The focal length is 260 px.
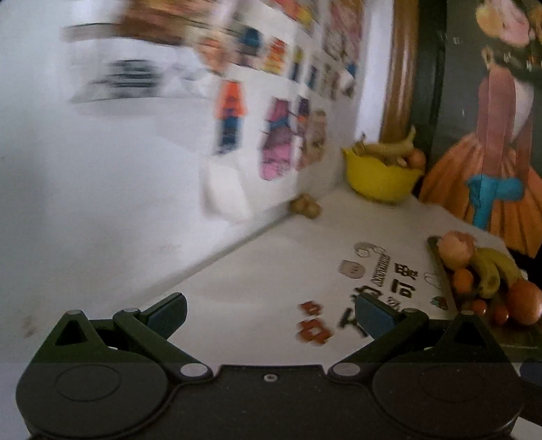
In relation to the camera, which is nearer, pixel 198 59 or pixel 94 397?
pixel 94 397

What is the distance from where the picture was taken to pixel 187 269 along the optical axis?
26.7 centimetres

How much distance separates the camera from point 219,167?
0.259m

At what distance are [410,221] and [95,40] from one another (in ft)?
1.864

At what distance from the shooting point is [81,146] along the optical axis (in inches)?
5.24

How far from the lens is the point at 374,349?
0.066 m

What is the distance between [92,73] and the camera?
0.118m

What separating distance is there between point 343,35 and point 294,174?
33.3 cm

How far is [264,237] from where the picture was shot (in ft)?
1.166

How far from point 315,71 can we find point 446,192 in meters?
0.718

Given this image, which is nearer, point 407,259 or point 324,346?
point 324,346

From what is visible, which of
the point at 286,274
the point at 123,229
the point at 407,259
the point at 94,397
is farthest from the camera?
the point at 407,259

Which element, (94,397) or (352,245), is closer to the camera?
(94,397)

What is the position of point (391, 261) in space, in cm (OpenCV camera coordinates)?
(17.1, 5.8, 33.9)

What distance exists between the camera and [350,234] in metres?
0.404

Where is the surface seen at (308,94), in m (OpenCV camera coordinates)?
(0.057, -0.193, 0.366)

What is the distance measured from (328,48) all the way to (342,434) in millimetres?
497

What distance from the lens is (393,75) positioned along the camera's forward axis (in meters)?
0.584

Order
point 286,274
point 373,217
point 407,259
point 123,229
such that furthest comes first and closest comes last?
1. point 373,217
2. point 407,259
3. point 286,274
4. point 123,229

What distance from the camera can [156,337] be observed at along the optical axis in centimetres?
7.2

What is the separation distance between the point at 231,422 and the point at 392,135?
0.753 m

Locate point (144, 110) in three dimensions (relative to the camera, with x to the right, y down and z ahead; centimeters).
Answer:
(-9.4, -8.3, 16.6)

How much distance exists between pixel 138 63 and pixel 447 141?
93.8 centimetres
